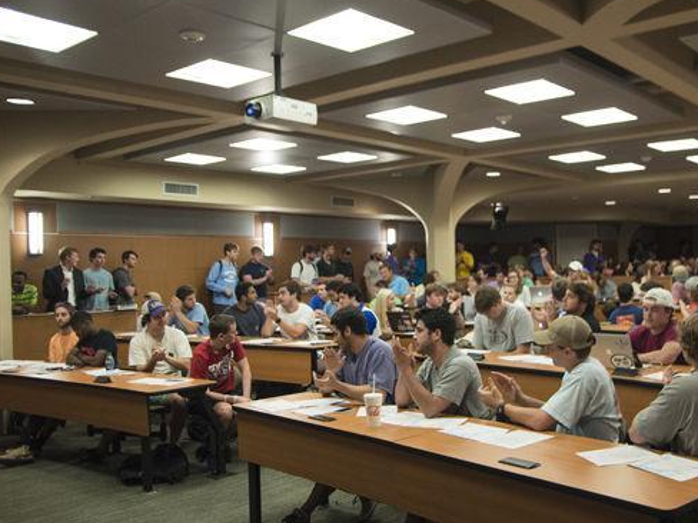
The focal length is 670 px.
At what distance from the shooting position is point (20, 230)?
1041 cm

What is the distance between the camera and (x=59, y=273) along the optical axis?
31.5ft

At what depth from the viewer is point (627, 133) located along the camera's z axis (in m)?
7.86

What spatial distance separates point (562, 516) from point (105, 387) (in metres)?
3.76

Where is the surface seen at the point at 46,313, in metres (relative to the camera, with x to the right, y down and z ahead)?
(-3.97, 0.69, 9.12)

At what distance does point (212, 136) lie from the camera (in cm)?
823

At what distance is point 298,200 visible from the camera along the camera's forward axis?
12.6 meters

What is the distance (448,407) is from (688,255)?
70.2 ft

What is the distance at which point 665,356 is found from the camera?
476 centimetres

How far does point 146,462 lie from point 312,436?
192 cm

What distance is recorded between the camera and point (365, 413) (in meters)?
3.70

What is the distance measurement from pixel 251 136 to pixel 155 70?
262 centimetres

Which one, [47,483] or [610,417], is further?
[47,483]

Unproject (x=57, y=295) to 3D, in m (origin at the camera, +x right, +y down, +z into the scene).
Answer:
(-4.00, 0.47, 9.54)

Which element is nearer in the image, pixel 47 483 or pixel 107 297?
pixel 47 483

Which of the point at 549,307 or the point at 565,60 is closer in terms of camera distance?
the point at 565,60

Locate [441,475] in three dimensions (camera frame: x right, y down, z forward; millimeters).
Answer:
(413, 955, 2949)

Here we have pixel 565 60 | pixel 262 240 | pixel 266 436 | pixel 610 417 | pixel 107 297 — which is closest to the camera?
pixel 610 417

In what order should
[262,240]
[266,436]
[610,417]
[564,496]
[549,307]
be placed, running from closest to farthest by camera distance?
[564,496] < [610,417] < [266,436] < [549,307] < [262,240]

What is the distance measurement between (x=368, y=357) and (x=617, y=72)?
3771 millimetres

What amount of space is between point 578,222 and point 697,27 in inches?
611

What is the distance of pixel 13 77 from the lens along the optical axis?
5.38 m

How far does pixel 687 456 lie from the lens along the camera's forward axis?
2.67 metres
